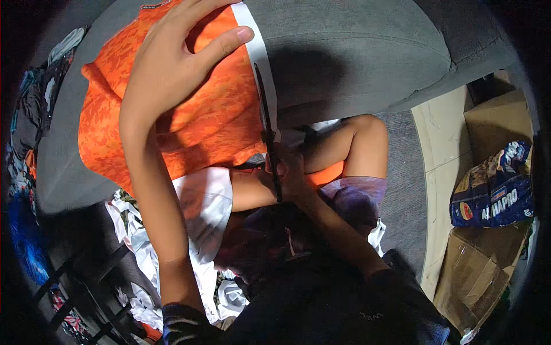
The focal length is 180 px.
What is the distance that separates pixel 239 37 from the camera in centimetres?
10.6

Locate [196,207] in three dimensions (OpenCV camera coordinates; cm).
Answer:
(-17.6, 7.1, 36.2)

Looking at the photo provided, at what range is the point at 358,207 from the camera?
0.401 m

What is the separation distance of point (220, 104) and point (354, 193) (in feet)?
1.186

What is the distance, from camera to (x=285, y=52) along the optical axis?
131 millimetres

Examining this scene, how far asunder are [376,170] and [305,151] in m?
0.194

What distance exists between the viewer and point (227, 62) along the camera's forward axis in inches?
4.89

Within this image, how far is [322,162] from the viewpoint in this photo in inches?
17.94

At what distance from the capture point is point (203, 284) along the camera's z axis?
48.1 centimetres

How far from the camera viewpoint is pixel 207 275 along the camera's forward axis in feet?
1.595

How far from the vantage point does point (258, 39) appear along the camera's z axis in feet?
0.389

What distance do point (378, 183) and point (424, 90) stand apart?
256mm

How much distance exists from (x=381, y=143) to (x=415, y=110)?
376 millimetres

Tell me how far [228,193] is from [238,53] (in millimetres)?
311

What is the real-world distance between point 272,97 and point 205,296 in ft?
2.092

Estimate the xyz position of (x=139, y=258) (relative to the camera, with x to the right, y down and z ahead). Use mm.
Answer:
(-470, 282, 422)

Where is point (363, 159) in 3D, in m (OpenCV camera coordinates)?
(0.217, -0.040, 0.397)

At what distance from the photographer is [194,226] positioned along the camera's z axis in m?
0.356
